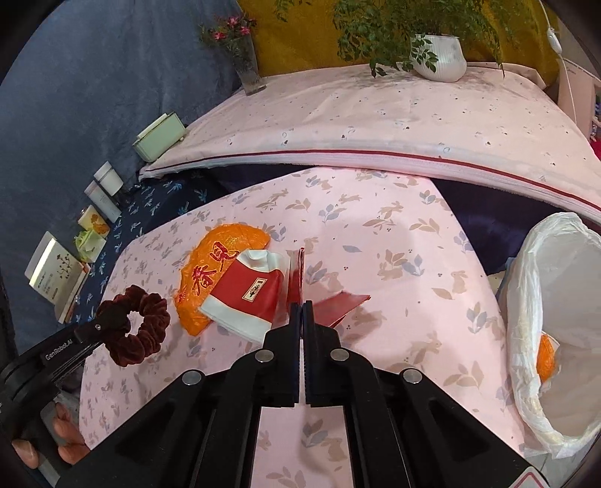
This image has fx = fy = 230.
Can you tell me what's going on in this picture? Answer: A black gripper is held over a pink leaf-patterned cloth with crumpled wrappers on it, with a lined bin to the right and plants in the background.
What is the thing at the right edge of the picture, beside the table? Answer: It is a trash bin lined with a white plastic bag.
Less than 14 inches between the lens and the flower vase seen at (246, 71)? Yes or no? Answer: no
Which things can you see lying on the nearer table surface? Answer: An orange wrapper, a red and white wrapper, and a dark red piece
